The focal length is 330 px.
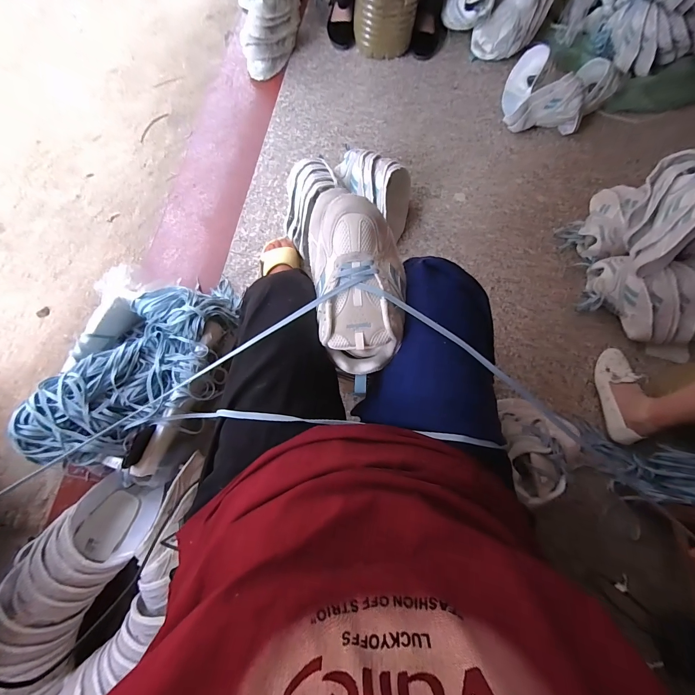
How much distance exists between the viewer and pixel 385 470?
0.31 meters

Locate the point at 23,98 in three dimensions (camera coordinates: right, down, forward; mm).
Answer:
(-1085, -833, 1117)

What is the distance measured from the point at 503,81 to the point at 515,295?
2.486 ft

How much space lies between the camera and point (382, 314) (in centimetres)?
41.5

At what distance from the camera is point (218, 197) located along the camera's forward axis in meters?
0.97

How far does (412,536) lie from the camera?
0.24 m

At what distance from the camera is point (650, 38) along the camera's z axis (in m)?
1.03

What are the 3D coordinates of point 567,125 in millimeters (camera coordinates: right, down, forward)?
(684, -692, 1038)

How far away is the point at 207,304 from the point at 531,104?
3.567 ft

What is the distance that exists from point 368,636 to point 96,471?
83.9cm

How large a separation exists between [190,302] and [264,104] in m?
0.77

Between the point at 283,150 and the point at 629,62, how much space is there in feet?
3.81

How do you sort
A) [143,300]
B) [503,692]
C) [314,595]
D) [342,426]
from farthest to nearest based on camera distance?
[143,300]
[342,426]
[314,595]
[503,692]

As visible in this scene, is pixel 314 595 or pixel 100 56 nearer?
pixel 314 595

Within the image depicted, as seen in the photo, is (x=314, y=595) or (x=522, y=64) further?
(x=522, y=64)

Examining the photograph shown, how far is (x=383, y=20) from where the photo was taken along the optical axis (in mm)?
1003

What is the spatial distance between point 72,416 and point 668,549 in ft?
3.97

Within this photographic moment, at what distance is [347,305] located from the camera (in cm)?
42.4

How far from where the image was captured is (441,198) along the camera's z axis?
100.5 centimetres

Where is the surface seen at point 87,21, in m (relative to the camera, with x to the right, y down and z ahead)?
(-0.912, -1.144, 1.171)

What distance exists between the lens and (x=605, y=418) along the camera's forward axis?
834 millimetres

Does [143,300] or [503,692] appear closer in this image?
[503,692]

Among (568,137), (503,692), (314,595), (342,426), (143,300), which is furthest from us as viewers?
(568,137)
